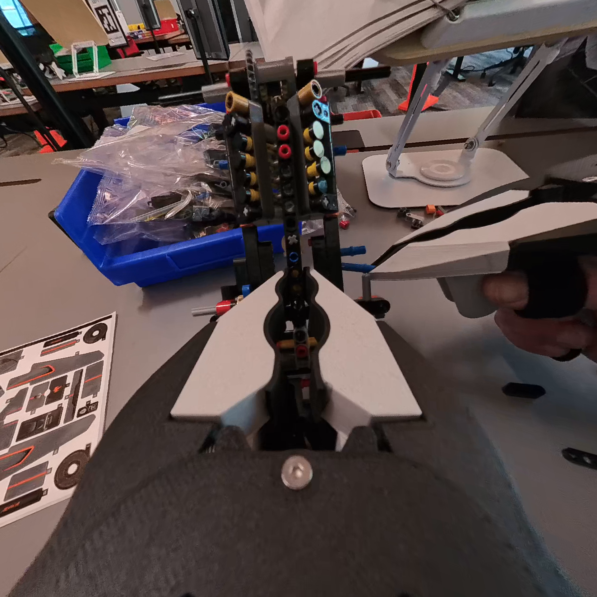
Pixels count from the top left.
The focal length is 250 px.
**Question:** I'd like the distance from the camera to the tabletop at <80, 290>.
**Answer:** Approximately 11.9in

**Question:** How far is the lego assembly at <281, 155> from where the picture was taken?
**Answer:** Approximately 4.5in

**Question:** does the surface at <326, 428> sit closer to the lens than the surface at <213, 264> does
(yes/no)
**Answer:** Yes

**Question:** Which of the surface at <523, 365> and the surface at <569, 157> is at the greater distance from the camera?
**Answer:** The surface at <569, 157>

